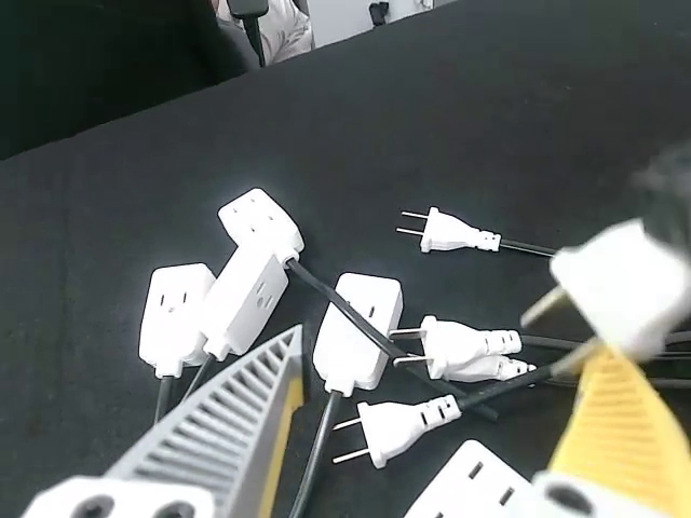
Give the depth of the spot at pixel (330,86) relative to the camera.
15.2 in

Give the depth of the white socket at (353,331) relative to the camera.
8.6 in

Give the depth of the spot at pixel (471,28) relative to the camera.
16.0 in

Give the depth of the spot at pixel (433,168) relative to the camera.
12.1 in

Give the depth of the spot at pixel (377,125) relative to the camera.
13.6 in

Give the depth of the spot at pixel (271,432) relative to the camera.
3.8 in

